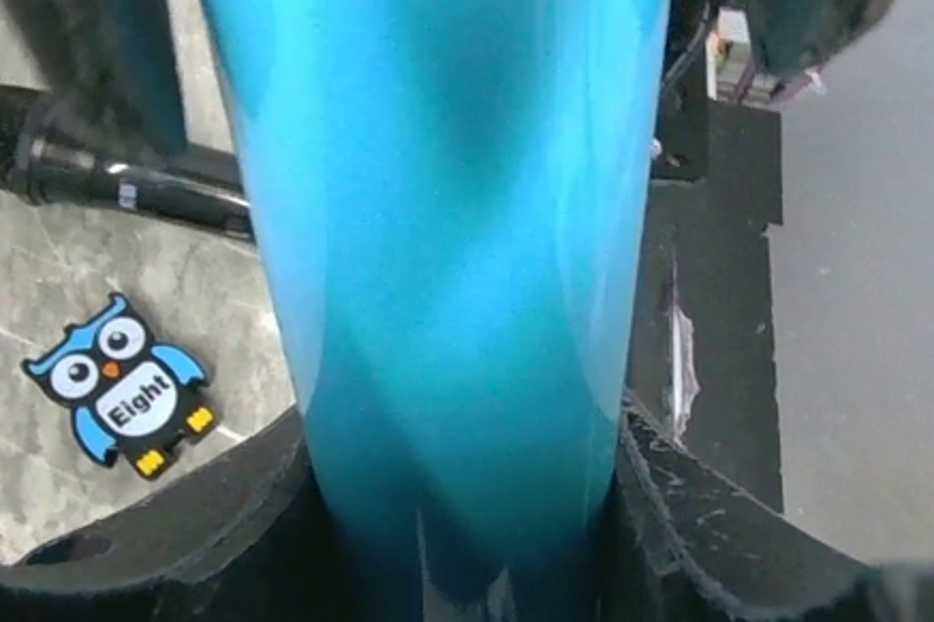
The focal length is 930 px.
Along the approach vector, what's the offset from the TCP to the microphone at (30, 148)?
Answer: 7.4 inches.
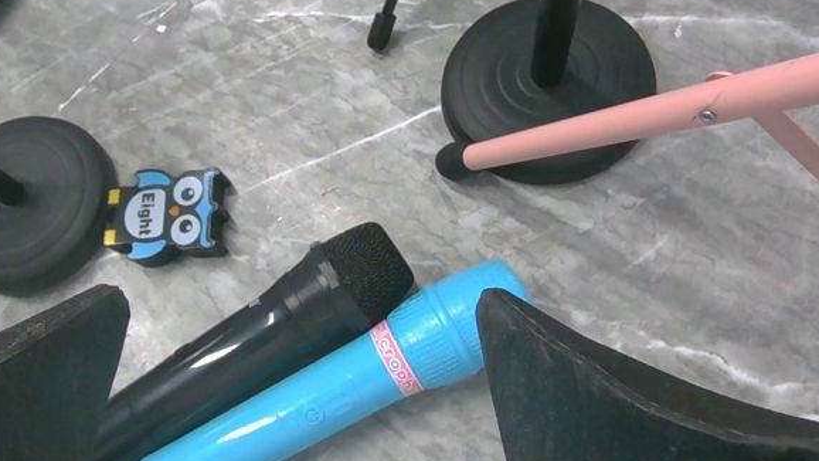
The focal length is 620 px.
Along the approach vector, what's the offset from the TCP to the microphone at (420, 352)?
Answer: 2.0 inches.
